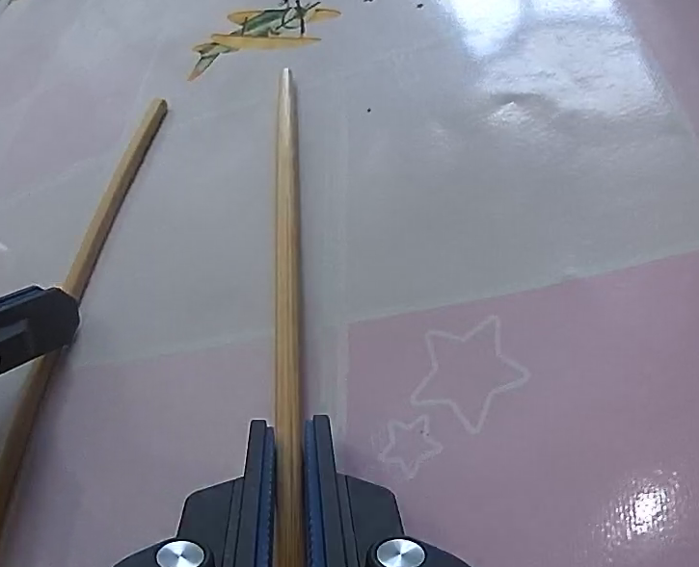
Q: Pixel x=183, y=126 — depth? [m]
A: Around 0.217 meters
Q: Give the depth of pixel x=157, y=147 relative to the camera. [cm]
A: Around 21.5 centimeters
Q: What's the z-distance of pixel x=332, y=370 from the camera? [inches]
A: Around 5.4 inches
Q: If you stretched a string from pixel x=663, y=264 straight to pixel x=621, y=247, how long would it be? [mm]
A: Around 11 millimeters
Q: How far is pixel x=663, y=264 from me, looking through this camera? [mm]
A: Around 119 millimeters
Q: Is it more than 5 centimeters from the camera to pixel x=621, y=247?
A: Yes
